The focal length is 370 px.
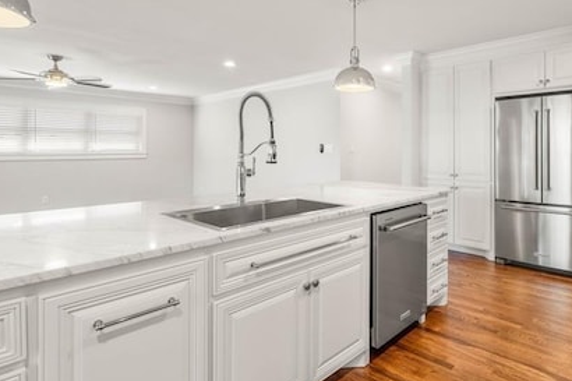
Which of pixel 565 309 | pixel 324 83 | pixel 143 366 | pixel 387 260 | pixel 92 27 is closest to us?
pixel 143 366

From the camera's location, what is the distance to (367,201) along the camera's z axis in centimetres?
217

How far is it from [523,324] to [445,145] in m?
2.17

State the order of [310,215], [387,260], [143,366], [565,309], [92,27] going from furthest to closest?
[92,27]
[565,309]
[387,260]
[310,215]
[143,366]

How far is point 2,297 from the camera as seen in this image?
3.54 ft

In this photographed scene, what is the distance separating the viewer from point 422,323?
8.41ft

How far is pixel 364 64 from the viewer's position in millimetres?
4666

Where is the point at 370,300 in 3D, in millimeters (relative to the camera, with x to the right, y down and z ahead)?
(494, 615, 2132)

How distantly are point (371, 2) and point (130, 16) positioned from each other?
6.78ft

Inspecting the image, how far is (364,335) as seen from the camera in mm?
2101

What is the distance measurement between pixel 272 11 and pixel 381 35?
3.80 feet

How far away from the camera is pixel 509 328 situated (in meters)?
2.39

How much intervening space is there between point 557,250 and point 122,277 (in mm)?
3666

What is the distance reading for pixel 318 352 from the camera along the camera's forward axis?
1858mm

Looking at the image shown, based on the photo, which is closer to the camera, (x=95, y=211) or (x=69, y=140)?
(x=95, y=211)

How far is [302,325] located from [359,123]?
4.37 m

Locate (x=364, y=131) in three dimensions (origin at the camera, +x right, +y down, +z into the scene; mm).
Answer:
(1288, -954, 5745)

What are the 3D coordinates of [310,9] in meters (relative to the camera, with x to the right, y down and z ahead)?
(0.21, -1.48, 2.87)

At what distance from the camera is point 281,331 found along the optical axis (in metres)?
1.68

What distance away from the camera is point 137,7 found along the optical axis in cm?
304

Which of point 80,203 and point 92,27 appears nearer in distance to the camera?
point 92,27

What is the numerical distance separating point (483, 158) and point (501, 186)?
1.18 feet

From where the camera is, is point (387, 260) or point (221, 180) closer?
point (387, 260)
